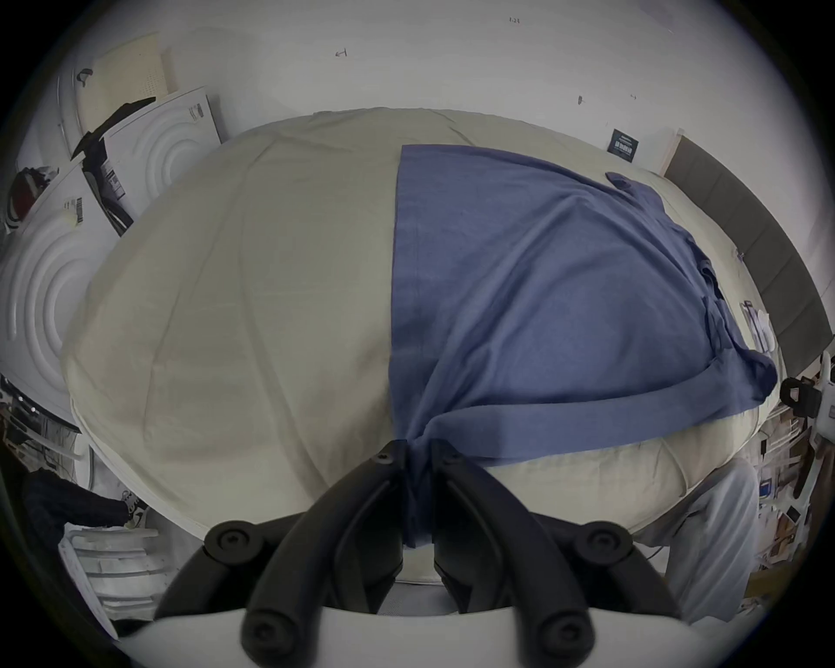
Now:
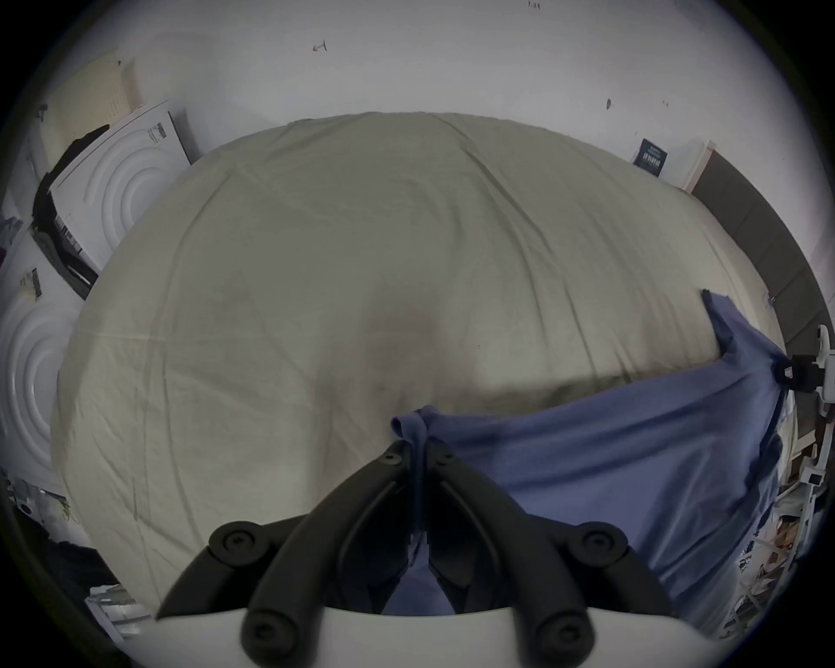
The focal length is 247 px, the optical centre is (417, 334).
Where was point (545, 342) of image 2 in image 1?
[493, 190]
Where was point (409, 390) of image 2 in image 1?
[414, 197]
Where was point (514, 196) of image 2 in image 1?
[482, 145]
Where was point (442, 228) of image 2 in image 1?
[433, 153]
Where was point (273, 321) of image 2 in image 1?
[333, 182]
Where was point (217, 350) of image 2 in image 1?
[290, 196]
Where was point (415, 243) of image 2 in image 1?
[418, 157]
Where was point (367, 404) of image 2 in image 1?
[391, 202]
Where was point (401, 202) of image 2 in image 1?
[409, 145]
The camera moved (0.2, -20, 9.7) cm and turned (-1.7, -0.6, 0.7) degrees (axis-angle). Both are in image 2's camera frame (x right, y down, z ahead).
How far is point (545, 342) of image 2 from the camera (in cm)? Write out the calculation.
In image 1: (493, 190)
Lens distortion: too large to triangulate
Estimated depth ≈ 17.0 cm
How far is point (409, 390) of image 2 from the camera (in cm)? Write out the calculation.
In image 1: (414, 197)
Lens distortion: too large to triangulate
Estimated depth ≈ 15.3 cm
